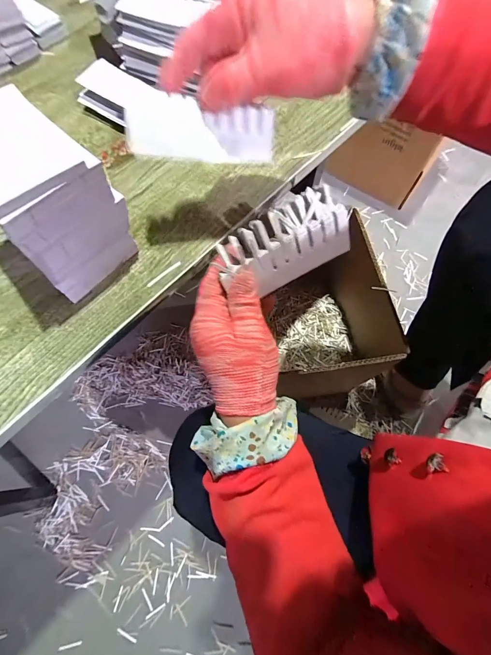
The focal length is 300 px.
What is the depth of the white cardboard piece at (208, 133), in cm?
24.6
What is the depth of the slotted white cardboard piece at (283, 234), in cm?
25.3
